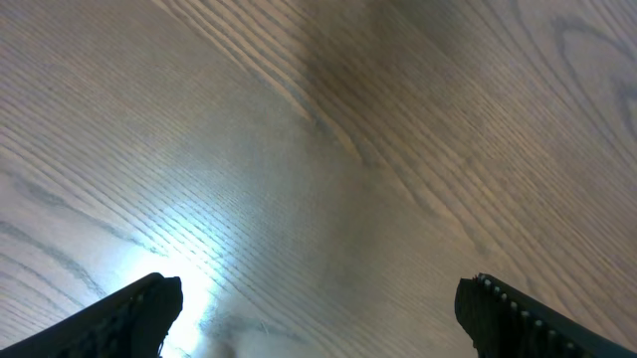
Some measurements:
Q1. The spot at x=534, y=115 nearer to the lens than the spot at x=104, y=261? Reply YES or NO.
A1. NO

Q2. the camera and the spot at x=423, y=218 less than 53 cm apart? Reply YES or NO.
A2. YES

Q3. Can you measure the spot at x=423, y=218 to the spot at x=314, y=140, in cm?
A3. 14.2 cm

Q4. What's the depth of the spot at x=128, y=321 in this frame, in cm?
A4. 7.9 cm

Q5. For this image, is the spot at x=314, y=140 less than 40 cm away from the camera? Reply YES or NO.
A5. YES

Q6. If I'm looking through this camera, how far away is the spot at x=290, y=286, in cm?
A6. 32.4 cm

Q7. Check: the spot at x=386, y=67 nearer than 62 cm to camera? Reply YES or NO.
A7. YES

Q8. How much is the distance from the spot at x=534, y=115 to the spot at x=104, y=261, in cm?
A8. 46.3 cm

